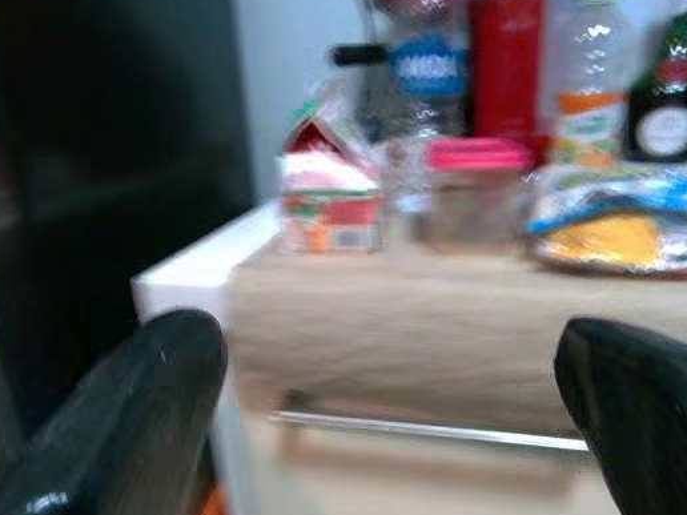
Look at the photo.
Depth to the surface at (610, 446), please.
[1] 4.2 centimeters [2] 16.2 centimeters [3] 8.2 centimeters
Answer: 3
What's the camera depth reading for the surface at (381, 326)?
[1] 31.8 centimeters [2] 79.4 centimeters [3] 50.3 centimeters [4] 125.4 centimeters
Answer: 1
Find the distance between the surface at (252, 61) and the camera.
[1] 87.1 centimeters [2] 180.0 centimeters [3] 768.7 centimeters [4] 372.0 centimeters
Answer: 1
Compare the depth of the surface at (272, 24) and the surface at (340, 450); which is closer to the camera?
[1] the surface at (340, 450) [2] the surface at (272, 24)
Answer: 1
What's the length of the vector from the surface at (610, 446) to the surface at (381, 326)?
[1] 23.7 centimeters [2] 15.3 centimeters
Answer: 1
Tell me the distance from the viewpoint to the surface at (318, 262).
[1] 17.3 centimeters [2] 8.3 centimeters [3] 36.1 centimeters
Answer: 3
